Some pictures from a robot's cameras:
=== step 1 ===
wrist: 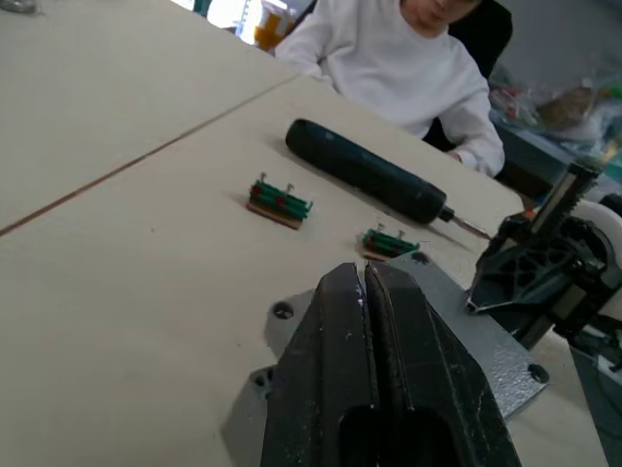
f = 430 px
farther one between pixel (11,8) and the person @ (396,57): the person @ (396,57)
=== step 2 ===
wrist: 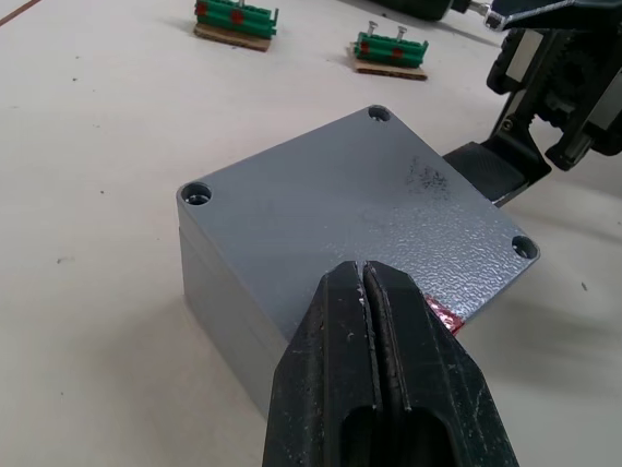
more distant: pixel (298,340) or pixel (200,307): pixel (200,307)
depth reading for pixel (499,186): 17.0 cm
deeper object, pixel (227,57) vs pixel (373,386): pixel (227,57)
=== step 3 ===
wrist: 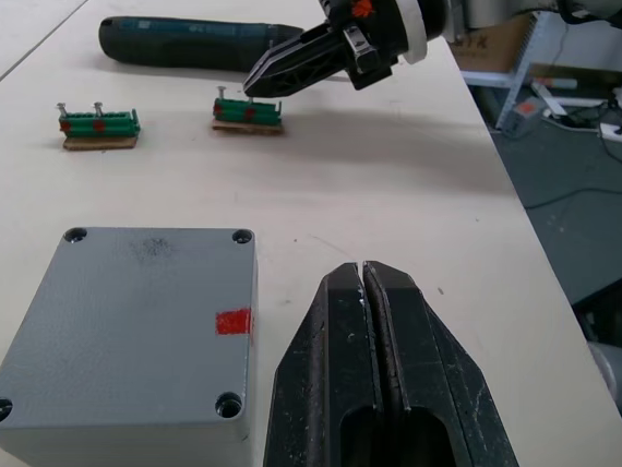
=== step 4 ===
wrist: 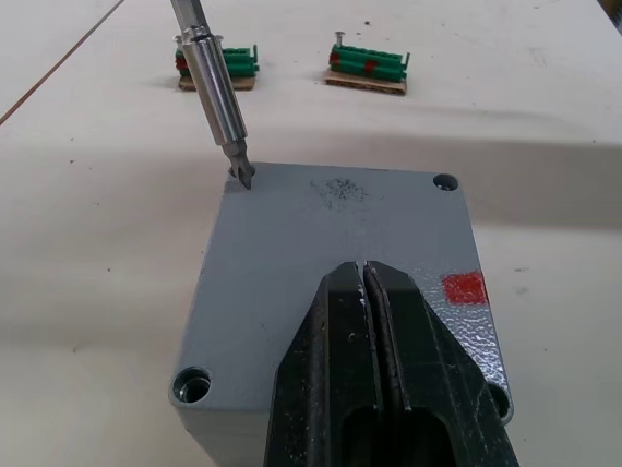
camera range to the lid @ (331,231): 11.7 cm
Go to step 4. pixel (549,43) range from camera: 31.7 cm
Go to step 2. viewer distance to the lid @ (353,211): 11.8 cm
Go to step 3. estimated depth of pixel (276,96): 29.8 cm
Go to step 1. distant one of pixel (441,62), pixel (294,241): pixel (441,62)
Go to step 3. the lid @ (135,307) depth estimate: 14.0 cm
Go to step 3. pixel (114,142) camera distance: 28.0 cm
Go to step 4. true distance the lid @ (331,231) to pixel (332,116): 14.1 cm
